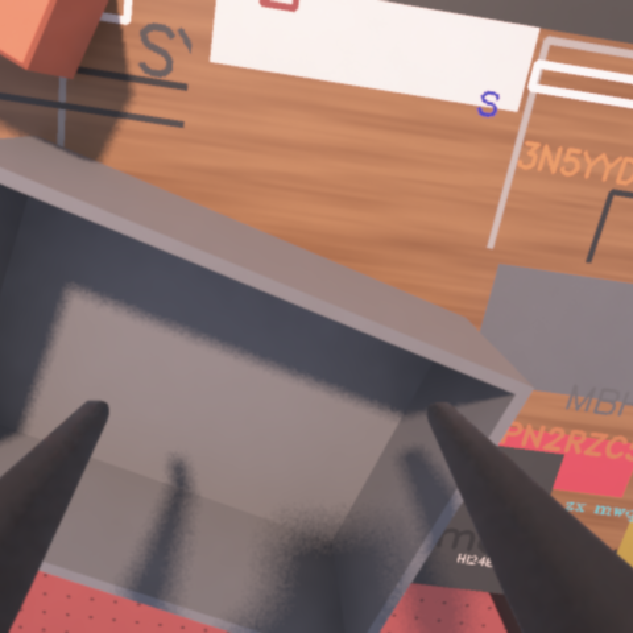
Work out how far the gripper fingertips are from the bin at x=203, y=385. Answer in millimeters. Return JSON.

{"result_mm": 84}

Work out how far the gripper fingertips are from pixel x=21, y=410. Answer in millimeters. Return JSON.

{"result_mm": 132}

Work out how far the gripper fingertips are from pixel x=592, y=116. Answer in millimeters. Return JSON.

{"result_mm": 158}

